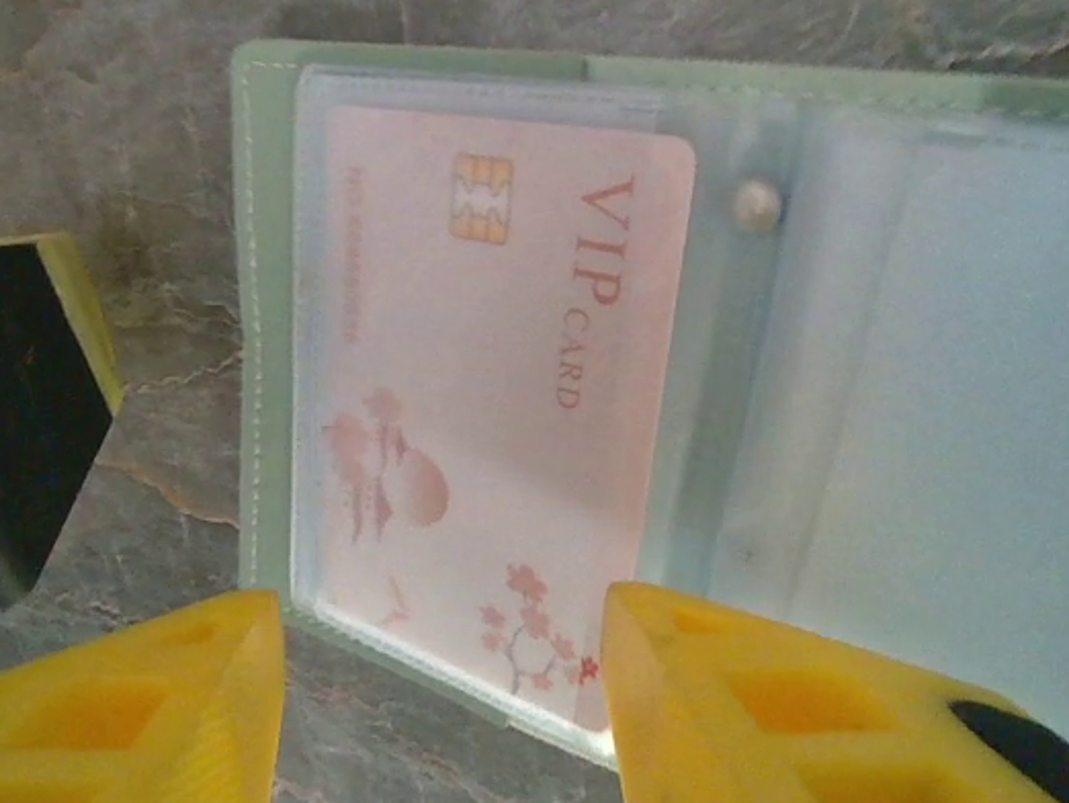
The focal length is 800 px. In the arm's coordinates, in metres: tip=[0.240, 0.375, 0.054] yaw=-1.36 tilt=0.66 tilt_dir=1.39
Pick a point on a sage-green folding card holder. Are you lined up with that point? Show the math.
Sage-green folding card holder: at (863, 443)
Where the gripper would land if lowered straight down: (565, 518)
Gap right in the image ≈ 0.038 m
Gap up in the image ≈ 0.019 m
Image right, in the arm's axes = (cos(yaw), sin(yaw)) = (cos(-1.36), sin(-1.36)) = (0.209, -0.978)
Image up, in the arm's axes = (-sin(yaw), cos(yaw)) = (0.978, 0.209)
Move = gap right × image right + gap up × image up = 0.038 × (0.209, -0.978) + 0.019 × (0.978, 0.209) = (0.027, -0.033) m
Target = tip + move = (0.240, 0.375) + (0.027, -0.033) = (0.267, 0.342) m
Length of the move = √(0.027² + (-0.033)²) = 0.043 m
Lined up (within 0.02 m)? 0.043 ≥ 0.02, so no
